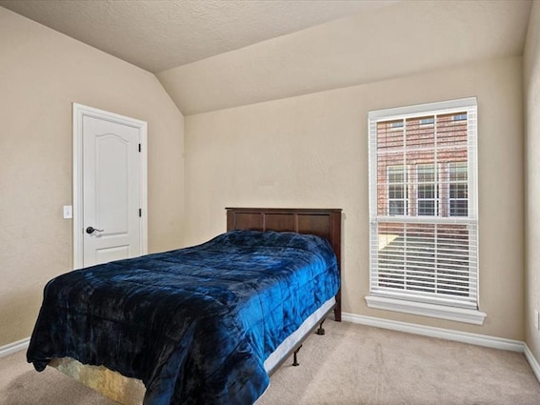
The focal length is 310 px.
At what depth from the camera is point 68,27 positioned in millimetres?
2918

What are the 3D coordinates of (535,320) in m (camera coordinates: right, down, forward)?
(1.91, 0.85, 2.17)

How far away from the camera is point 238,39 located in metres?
3.04

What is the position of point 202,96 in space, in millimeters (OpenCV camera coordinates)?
(-852, -1339, 3988)

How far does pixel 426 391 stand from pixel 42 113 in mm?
3787

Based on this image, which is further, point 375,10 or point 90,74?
point 90,74

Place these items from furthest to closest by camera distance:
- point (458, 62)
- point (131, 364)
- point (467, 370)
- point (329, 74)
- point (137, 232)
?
point (137, 232), point (329, 74), point (458, 62), point (467, 370), point (131, 364)

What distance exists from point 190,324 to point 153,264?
106 cm

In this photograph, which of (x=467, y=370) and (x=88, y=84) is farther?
(x=88, y=84)

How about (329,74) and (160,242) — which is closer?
(329,74)

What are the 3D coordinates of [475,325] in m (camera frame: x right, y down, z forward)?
(1.78, 1.06, 2.63)

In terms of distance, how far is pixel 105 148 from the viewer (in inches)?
134

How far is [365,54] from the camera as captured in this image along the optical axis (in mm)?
2881

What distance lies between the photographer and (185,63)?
3615 millimetres

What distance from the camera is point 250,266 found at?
2.30 metres

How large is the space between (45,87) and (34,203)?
1.06m

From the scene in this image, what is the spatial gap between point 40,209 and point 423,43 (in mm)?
3677

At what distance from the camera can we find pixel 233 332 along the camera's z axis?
58.3 inches

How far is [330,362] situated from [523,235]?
1872mm

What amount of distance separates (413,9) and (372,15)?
1.03ft

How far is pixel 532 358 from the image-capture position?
2.21 meters

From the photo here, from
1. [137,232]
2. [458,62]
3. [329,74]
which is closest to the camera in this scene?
[458,62]

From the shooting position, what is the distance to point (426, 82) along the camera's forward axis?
9.39 ft
